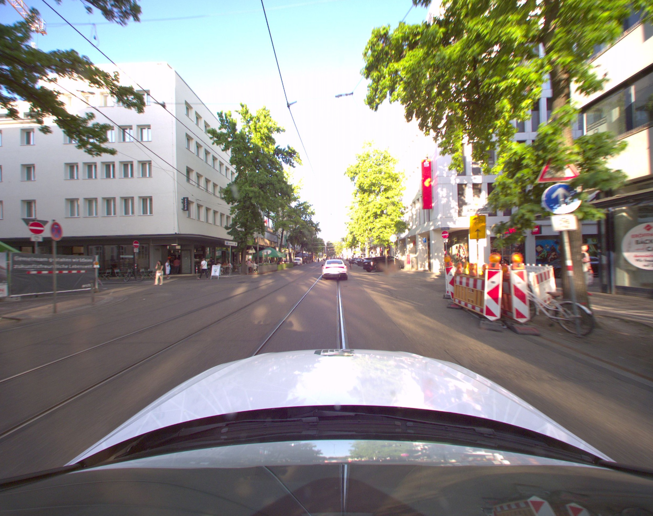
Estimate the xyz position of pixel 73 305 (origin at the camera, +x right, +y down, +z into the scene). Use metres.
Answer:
(-9.49, 1.80, 9.01)

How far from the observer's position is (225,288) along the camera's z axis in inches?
532

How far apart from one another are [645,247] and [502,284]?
5863mm

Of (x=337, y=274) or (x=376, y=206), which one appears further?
(x=376, y=206)

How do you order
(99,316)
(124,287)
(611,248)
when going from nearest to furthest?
1. (99,316)
2. (611,248)
3. (124,287)

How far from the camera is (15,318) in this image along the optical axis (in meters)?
6.98

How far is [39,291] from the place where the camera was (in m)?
10.9

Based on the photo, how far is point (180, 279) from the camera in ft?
67.3

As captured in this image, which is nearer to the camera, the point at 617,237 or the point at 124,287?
the point at 617,237

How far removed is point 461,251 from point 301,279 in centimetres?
1648

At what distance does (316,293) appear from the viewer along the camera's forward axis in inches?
418

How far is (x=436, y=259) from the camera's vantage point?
72.1ft

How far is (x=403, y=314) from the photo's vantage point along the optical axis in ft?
22.0

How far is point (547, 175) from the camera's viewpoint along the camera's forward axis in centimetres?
485

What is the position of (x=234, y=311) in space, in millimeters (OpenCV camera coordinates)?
(-2955, 1653, 7459)

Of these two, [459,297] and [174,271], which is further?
[174,271]

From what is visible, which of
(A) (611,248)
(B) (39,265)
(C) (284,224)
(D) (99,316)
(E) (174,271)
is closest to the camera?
(D) (99,316)

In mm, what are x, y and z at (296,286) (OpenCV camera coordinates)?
(-1986, 1674, 13943)

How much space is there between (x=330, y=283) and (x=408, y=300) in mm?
6950

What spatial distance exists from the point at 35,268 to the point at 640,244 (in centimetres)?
2286

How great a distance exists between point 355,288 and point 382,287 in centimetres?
139

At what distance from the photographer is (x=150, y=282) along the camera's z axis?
740 inches

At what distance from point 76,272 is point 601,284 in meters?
22.7
